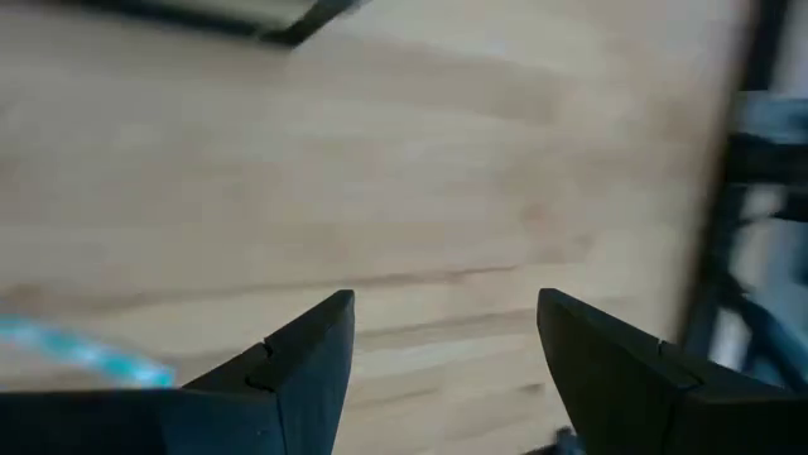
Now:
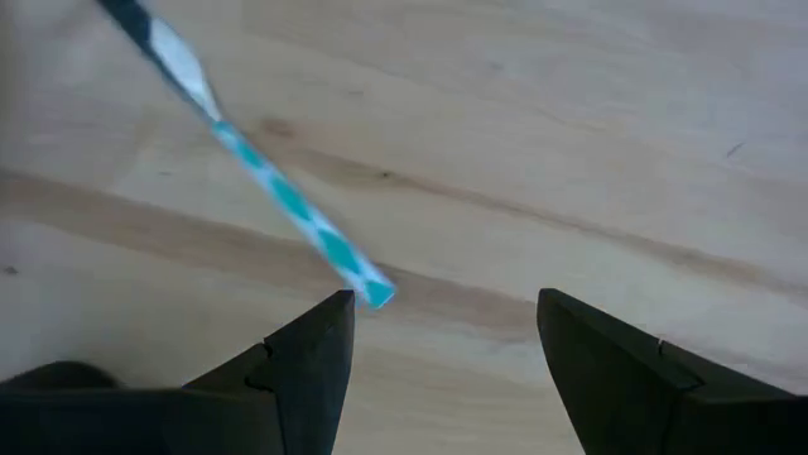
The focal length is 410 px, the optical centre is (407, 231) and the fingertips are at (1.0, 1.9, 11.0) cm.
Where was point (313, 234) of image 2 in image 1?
[89, 359]
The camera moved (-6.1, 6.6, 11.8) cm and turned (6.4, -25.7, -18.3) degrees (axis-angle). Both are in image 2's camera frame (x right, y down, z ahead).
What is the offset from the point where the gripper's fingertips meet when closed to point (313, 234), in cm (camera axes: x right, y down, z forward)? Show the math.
Match in image 1: (89, 359)
Lens distortion: small
Without the rotation = (89, 359) rotated by (-6.4, 25.7, 18.3) degrees = (288, 316)
Disparity in y = 316 - 234 = 82 px
Pixels from centre = 316 - 231 = 85 px
Depth = (focal length * move down - pixels from centre * move ahead) / disparity = (410 * 6.6 - 85 * 11.8) / 82 = (2706 - 1003) / 82 = 1703 / 82 = 20.8 cm
Right of the camera = (x - centre x) * depth / focal length = (313 - 407) * 20.8 / 410 = -4.8 cm
Down from the camera = (y - centre y) * depth / focal length = (234 - 231) * 20.8 / 410 = 0.2 cm
Offset = (right, down, depth) - fingertips = (-4.8, 0.2, 20.8) - (1.0, 1.9, 11.0) = (-5.8, -1.7, 9.8) cm
Would the fingertips close on that exact spot? no
